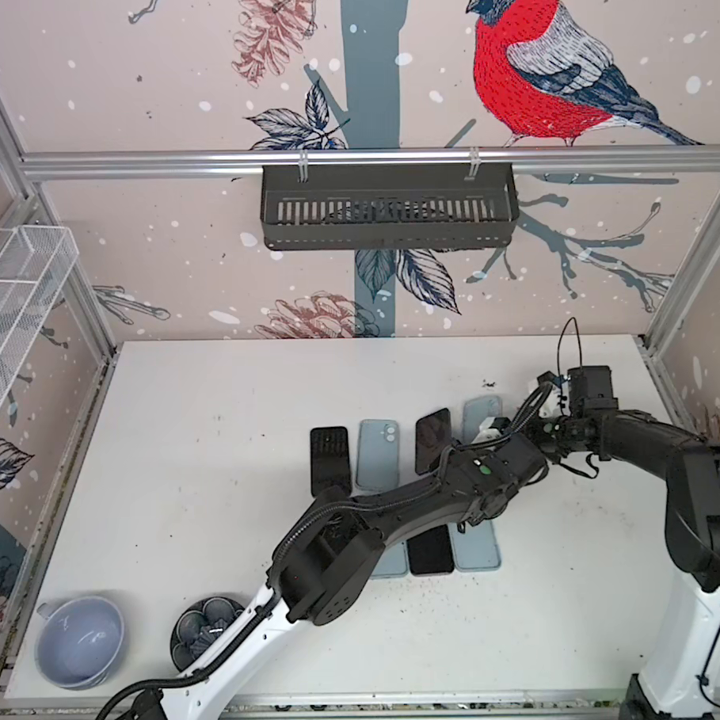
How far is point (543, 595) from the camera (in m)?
0.89
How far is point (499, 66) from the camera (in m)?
0.89
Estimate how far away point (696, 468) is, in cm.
56.2
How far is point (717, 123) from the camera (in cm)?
93.8
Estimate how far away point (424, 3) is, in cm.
82.5
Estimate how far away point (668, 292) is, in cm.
120.0
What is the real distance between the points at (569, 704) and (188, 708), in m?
0.53
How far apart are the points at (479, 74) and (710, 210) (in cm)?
50.5
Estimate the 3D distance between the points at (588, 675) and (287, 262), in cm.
87.3
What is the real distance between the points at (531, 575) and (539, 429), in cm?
23.1
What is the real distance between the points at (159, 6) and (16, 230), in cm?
40.2
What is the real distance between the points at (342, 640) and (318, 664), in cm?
4.9
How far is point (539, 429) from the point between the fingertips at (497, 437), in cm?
11.0
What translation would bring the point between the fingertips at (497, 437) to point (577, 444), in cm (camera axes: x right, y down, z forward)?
6.6, -0.5, -19.8
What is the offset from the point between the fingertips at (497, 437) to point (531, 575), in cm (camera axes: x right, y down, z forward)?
2.5, 20.9, -11.5
